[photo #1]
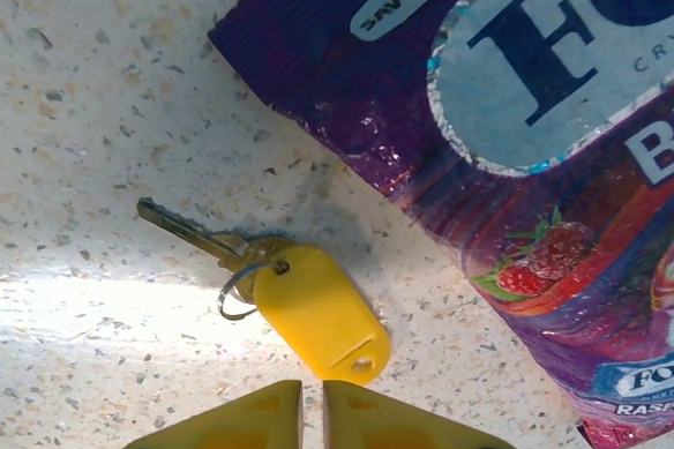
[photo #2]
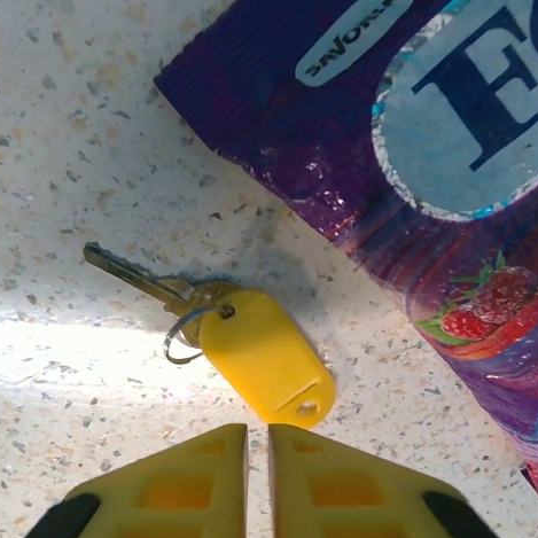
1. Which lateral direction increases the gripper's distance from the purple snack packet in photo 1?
Left.
